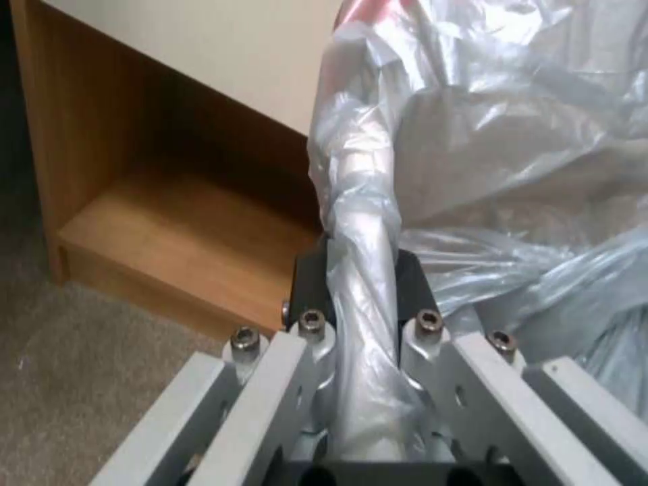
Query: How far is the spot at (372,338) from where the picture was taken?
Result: 3.9 inches
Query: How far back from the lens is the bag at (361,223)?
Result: 4.5 inches
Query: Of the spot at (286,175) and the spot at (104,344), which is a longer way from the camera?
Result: the spot at (286,175)
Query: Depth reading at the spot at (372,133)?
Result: 5.2 inches
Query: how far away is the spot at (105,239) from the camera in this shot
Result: 16.4 inches
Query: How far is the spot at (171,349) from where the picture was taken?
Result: 17.0 inches
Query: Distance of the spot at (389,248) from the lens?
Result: 4.5 inches
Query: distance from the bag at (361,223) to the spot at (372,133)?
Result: 1.3 inches
